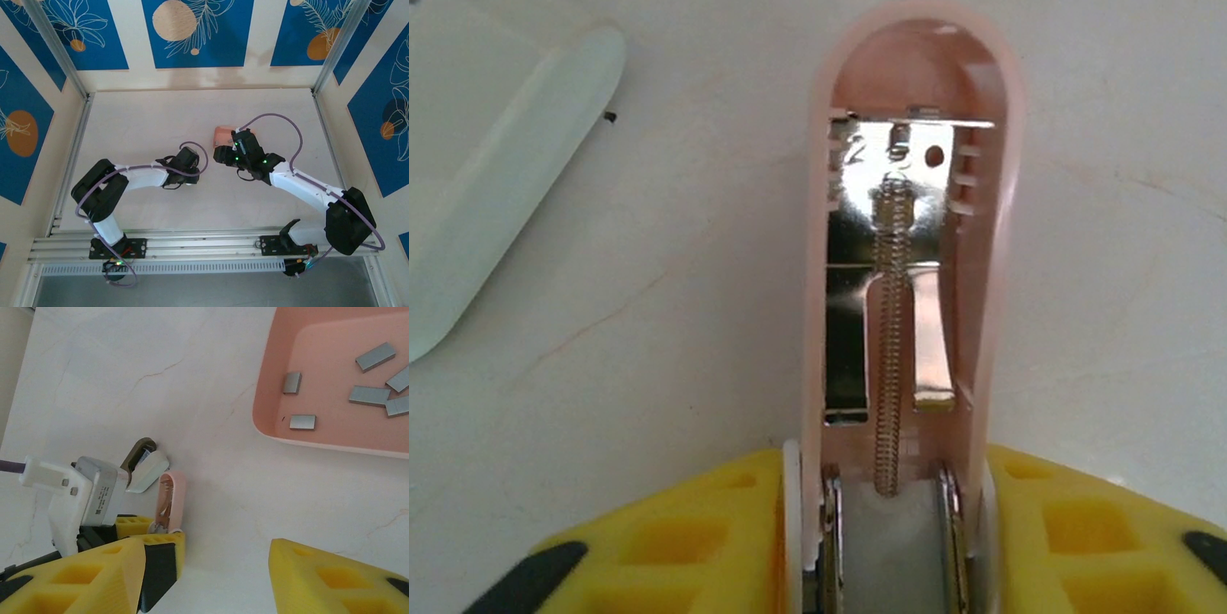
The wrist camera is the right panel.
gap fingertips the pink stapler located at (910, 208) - 5 centimetres
